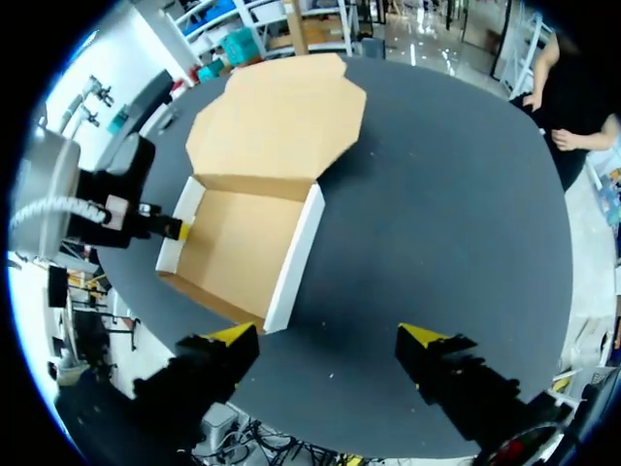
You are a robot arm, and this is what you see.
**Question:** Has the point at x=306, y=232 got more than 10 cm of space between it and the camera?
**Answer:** Yes.

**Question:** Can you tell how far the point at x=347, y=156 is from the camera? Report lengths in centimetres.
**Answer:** 23.7

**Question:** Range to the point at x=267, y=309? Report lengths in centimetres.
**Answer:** 20.4

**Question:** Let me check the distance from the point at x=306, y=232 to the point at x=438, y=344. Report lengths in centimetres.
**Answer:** 14.8

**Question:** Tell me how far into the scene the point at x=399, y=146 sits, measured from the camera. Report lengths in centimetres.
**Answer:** 23.0

